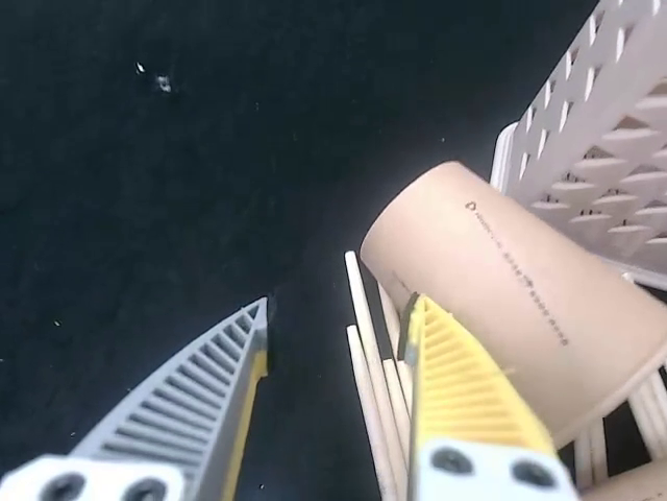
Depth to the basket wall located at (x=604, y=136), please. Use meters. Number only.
0.147
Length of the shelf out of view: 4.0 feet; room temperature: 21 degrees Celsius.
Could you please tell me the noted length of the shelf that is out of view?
The noted length of the shelf is 4.0 feet.
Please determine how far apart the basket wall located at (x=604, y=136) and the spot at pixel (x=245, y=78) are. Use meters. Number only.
0.167
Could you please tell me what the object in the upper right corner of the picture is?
It is a light-coloured plastic basket with openings in its sides.
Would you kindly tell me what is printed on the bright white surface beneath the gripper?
The surface beneath the gripper is actually dark, nearly black, rather than bright white.
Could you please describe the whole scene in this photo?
A gripper with one grey and one yellow ribbed finger reaches in over a dark surface. On the right, a tan paper cup lies on its side among several pale wooden sticks. A light-coloured plastic basket with rows of openings stands in the upper right.
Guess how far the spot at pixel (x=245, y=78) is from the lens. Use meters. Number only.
0.243
